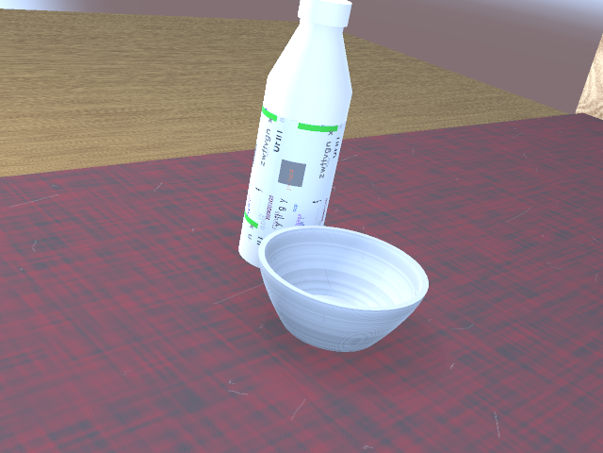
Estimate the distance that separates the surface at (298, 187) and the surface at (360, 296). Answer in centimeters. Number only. 7.7
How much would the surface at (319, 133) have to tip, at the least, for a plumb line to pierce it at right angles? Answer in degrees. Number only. 90
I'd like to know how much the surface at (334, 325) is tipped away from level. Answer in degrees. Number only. 65
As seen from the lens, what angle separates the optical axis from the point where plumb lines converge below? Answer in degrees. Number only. 66
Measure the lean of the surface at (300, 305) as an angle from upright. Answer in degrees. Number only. 20
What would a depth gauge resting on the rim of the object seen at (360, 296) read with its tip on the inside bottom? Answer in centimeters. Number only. 3.7
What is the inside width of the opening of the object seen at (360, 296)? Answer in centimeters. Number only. 9.0
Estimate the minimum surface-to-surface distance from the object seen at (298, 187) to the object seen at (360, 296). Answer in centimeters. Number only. 0.9
